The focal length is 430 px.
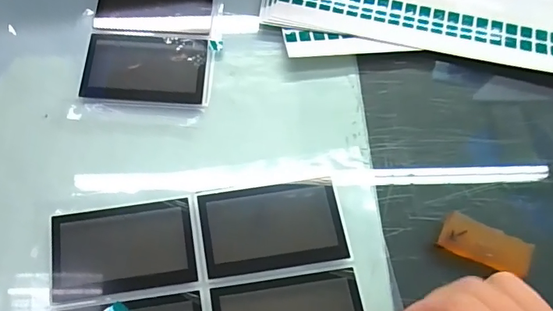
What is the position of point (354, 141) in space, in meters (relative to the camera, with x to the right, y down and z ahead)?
(0.051, -0.009, 0.301)

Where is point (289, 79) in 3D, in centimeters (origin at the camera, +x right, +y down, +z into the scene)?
(0.8, -5.3, 31.7)

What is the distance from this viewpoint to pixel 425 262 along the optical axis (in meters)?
0.268

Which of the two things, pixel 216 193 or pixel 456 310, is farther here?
pixel 216 193

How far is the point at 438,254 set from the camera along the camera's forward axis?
0.272 meters

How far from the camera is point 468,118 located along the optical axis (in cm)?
31.2

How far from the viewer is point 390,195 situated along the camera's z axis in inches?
11.14

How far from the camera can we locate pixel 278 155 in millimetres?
289

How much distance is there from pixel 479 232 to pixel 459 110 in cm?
8.8

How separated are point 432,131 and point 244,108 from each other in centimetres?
12.6

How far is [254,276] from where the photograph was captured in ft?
0.829

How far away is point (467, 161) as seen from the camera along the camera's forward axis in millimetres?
293

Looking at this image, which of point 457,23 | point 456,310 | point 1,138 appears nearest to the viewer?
point 456,310

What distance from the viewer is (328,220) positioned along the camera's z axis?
26.9 centimetres

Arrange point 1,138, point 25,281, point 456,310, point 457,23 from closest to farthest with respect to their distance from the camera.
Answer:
point 456,310
point 25,281
point 1,138
point 457,23

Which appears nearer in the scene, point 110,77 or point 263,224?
point 263,224

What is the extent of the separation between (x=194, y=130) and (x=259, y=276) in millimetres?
106

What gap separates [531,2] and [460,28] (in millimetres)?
61

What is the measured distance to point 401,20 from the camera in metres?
0.337

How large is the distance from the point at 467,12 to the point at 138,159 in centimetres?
25.9

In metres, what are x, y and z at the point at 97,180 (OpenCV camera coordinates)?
(-0.115, 0.016, 0.264)

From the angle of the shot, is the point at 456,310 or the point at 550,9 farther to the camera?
the point at 550,9

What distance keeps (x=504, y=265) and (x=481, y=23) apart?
17.8 centimetres
